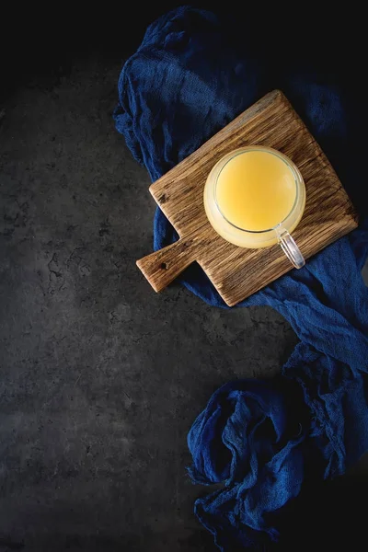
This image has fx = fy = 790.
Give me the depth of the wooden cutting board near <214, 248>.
29.3 in.
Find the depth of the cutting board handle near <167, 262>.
29.6 in.
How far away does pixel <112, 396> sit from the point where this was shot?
32.6 in.
